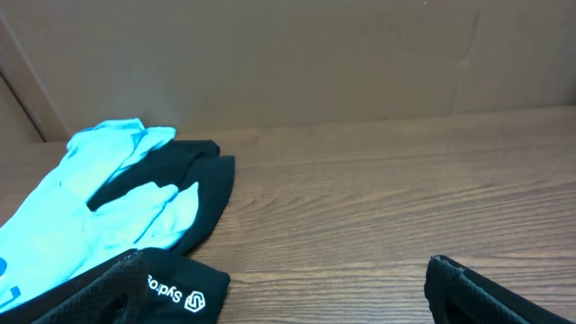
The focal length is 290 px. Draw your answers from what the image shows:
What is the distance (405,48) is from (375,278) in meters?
0.433

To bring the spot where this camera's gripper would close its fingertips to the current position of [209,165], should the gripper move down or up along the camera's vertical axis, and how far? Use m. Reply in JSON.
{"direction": "up", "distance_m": 0.030}

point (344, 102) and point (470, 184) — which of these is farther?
point (344, 102)

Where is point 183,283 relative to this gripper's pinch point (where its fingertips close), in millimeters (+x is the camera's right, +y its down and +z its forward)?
(-95, 77, 169)

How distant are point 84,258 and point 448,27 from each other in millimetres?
648

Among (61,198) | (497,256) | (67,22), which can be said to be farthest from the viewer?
(67,22)

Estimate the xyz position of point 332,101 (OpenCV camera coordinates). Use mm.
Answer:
(88, -124, 593)

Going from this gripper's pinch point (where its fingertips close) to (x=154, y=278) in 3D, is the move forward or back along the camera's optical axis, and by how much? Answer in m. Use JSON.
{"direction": "forward", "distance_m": 0.165}

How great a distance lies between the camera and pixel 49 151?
1.914 feet

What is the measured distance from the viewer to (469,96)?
60.1 centimetres

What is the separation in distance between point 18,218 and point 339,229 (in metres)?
0.409

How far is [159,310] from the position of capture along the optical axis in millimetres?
247

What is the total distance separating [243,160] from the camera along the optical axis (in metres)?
0.500

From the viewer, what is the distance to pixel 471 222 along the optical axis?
13.30 inches

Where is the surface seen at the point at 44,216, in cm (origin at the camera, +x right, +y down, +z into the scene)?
(-31.4, 6.9, 37.1)

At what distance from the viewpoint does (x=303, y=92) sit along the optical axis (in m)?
0.579

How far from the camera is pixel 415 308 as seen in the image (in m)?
0.254

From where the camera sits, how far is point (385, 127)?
580 millimetres

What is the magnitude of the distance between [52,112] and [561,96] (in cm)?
105.7

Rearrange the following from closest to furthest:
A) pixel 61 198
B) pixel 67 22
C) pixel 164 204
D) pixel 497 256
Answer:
pixel 497 256 → pixel 164 204 → pixel 61 198 → pixel 67 22

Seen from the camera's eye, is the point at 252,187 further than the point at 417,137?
No

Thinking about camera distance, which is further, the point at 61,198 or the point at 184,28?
the point at 184,28

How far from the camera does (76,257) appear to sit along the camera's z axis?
0.309 meters

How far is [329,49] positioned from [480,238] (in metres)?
0.386

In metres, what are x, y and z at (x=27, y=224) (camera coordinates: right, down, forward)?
(-0.326, 0.077, 0.360)

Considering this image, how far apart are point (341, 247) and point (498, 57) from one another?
513 millimetres

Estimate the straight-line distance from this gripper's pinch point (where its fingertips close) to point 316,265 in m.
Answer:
0.219
